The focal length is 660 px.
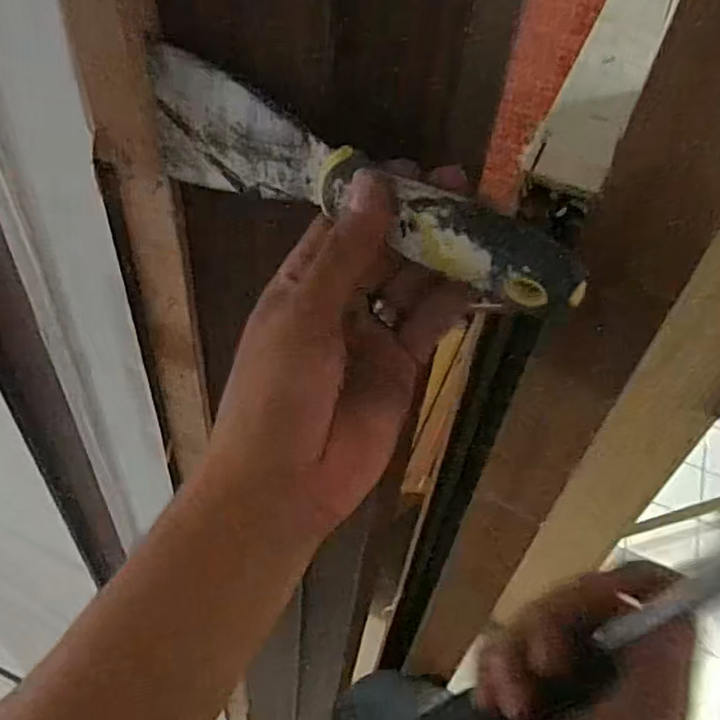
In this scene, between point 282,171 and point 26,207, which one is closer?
point 282,171

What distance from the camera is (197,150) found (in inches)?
11.11

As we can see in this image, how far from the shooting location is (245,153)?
0.274 meters

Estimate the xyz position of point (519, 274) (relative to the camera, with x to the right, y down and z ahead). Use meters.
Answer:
(0.056, -0.030, 0.233)

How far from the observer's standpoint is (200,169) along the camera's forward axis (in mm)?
288

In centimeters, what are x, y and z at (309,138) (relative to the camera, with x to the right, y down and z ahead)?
(-1.9, -8.6, 25.6)

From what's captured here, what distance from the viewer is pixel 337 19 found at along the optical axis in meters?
0.240

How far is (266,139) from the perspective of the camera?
26.4 cm

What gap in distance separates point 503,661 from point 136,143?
273 mm

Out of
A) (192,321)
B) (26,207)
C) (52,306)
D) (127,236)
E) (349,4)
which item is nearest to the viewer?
(349,4)

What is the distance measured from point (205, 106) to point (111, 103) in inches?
1.57

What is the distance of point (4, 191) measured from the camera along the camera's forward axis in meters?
0.402

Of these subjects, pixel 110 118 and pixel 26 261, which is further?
pixel 26 261

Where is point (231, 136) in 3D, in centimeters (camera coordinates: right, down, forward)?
(-5.3, -9.1, 27.1)

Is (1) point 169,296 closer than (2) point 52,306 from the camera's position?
Yes

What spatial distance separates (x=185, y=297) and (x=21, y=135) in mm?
134

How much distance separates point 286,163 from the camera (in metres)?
0.269

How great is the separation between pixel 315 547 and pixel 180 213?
6.77 inches

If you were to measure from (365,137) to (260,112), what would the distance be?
4.3cm

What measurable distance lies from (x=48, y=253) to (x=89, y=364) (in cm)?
10.6

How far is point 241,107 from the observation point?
0.853 ft

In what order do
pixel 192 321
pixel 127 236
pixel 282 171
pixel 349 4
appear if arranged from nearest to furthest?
pixel 349 4 → pixel 282 171 → pixel 127 236 → pixel 192 321

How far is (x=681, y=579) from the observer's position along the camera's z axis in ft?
0.851
